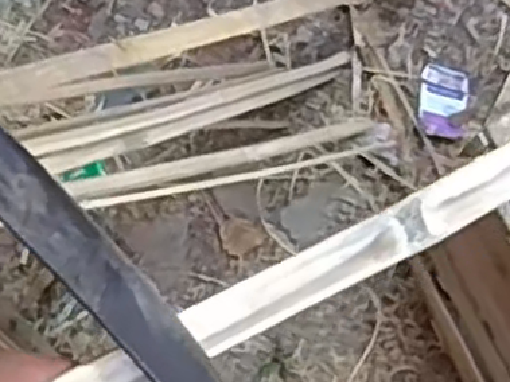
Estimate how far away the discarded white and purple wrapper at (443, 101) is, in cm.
123.0
